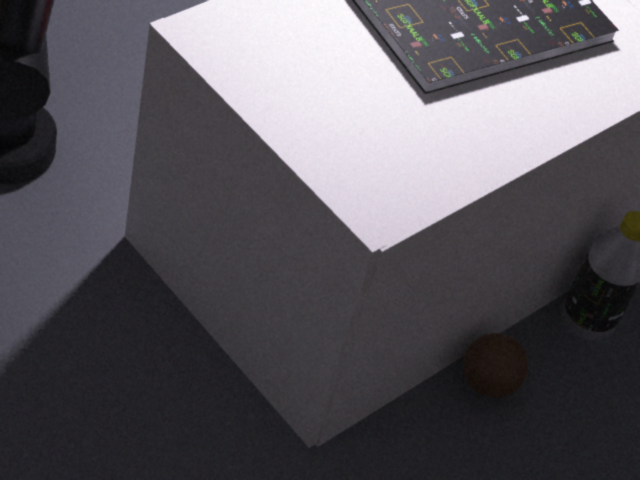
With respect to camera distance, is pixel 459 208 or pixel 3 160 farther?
pixel 3 160

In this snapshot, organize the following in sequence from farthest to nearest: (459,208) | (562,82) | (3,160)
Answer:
1. (3,160)
2. (562,82)
3. (459,208)

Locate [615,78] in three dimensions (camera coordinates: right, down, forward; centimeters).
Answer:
(28.5, -15.6, 139.8)

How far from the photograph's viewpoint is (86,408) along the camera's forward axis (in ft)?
4.63

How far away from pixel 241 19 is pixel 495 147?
0.27 meters

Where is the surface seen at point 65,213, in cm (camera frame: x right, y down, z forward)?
(-27.5, -2.9, 156.4)

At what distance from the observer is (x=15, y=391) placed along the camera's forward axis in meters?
1.41

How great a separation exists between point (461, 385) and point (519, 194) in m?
0.27

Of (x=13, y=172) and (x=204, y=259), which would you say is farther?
(x=13, y=172)

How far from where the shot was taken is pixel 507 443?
4.833ft

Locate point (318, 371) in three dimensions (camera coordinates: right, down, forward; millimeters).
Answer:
(-1, 123, 1350)

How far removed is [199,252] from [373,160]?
9.93 inches

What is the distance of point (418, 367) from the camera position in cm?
146.5

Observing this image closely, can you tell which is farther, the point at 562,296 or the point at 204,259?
the point at 562,296

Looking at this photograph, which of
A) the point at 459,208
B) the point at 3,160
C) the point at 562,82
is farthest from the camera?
the point at 3,160

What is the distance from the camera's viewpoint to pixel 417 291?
1.32 metres

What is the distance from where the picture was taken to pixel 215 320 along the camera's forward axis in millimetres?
1472

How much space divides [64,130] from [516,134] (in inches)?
22.39

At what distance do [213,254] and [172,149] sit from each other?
11.1 cm

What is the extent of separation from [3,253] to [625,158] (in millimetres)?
646

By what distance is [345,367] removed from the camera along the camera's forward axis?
1.33m

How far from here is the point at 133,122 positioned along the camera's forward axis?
5.476 feet

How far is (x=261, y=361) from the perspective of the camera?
1.43 meters
